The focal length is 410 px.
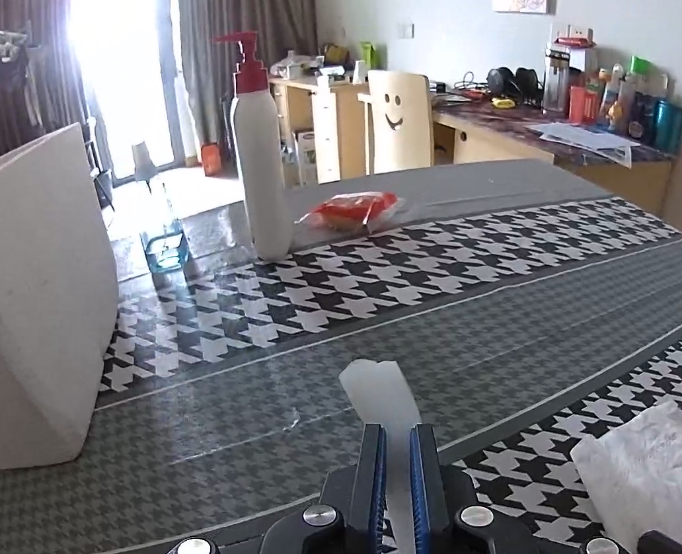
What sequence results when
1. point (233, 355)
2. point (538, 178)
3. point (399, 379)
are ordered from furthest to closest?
point (538, 178), point (233, 355), point (399, 379)

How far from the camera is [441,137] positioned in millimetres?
1072

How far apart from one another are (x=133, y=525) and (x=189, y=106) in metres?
3.630

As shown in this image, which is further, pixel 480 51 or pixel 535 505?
pixel 480 51

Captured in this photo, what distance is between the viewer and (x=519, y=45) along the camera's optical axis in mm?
1282

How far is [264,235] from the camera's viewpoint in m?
0.342

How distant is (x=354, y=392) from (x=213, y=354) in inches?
6.09

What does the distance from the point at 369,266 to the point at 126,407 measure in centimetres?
21.4

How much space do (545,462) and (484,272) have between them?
0.177 meters

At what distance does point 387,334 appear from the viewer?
0.260 meters

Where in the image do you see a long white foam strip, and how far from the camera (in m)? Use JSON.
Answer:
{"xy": [378, 394], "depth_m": 0.131}

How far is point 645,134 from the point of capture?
2.781 feet

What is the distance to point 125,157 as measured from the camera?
129.68 inches

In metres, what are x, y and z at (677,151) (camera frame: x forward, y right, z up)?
(0.814, 0.914, 0.398)

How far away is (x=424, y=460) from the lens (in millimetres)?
92

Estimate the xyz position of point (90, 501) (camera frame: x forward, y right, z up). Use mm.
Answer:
(165, -142, -113)

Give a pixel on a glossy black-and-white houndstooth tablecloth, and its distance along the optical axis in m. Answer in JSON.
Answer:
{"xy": [526, 262], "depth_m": 0.327}

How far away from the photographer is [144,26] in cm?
278.9

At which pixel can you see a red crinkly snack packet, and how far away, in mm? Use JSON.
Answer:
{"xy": [354, 210], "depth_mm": 383}

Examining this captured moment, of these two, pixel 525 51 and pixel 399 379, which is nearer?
pixel 399 379
